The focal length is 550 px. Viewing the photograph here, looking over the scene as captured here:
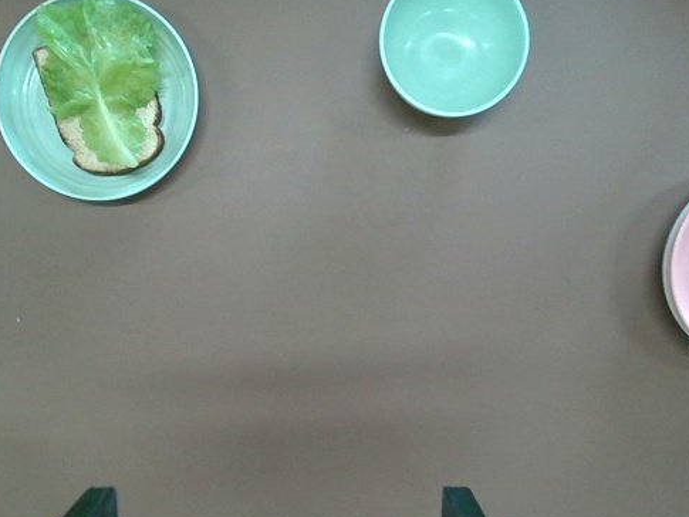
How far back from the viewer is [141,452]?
0.559 m

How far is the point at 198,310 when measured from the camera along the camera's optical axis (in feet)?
1.830

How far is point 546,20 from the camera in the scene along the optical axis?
565 millimetres

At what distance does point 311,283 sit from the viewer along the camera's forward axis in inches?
22.08

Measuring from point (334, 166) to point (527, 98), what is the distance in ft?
0.667

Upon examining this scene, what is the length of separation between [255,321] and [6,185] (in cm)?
29.1

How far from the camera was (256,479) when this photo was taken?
22.19 inches

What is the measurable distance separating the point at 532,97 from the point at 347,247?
23.6cm

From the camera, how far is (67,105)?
20.59 inches

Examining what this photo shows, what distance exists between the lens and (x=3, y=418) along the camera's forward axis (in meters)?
0.554

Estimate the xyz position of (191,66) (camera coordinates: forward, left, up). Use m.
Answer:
(0.534, 0.148, 0.185)

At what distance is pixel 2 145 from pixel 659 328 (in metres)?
0.699

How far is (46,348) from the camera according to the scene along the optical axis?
0.554 m

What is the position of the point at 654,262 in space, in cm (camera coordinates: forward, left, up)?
(57.4, -31.4, -0.4)

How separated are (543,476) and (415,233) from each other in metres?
0.289

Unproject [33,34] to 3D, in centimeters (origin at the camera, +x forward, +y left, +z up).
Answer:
(53.3, 30.5, 21.9)

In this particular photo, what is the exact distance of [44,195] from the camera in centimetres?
55.0

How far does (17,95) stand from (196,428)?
1.250ft
